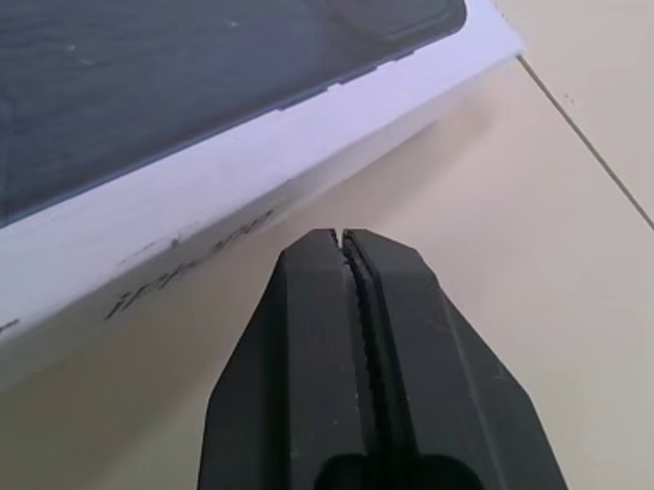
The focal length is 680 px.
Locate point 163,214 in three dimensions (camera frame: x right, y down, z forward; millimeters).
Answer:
(-20, -4, 82)

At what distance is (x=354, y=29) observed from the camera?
12.1cm

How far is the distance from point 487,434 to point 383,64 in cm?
7.7

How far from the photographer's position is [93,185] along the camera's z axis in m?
0.078

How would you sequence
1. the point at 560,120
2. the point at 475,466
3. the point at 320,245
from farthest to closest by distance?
the point at 560,120 > the point at 320,245 > the point at 475,466

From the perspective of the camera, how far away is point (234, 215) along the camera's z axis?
0.303 ft

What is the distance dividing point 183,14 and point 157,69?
0.012m

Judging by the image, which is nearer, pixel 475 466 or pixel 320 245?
pixel 475 466

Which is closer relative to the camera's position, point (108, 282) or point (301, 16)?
point (108, 282)

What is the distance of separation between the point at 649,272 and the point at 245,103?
6.24 inches

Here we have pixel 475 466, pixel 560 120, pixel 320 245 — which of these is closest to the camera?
pixel 475 466

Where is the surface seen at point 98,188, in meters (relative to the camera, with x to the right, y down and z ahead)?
(-0.027, -0.007, 0.078)

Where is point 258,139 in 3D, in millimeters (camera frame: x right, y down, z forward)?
(-10, -15, 96)

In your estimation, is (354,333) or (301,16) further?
(301,16)

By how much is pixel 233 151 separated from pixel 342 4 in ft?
0.154

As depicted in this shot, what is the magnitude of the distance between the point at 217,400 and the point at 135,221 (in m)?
0.025

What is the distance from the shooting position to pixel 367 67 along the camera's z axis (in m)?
0.118

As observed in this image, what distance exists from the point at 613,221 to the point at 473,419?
0.541 ft

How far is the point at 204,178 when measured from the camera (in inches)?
3.44

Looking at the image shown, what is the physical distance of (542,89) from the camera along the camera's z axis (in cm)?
21.7

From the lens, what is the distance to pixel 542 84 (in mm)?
218

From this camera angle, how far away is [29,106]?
0.078 m

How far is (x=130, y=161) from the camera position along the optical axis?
3.24 inches
